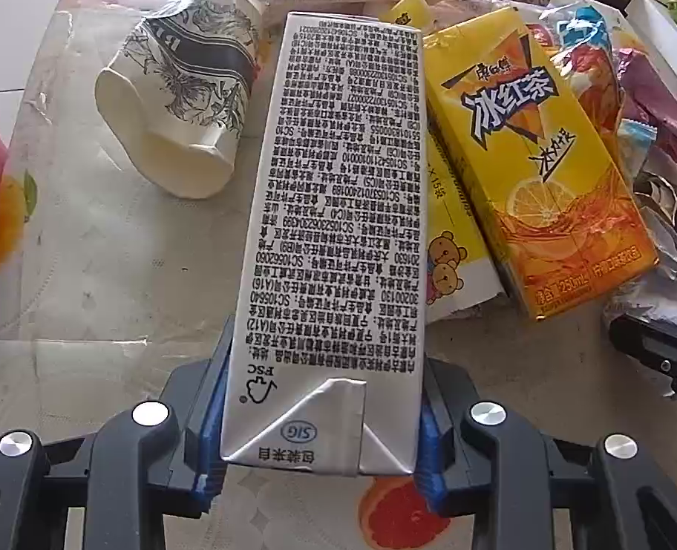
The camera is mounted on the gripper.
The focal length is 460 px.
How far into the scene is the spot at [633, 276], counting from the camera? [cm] Around 14.4 centimetres.
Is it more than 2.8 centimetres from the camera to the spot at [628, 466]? yep
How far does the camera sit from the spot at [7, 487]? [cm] Roughly 5.5 centimetres from the viewpoint.
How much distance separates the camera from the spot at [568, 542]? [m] Looks like 0.171 metres.
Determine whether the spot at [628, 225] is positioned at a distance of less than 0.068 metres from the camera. nope
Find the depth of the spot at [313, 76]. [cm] About 10.0 centimetres from the camera.
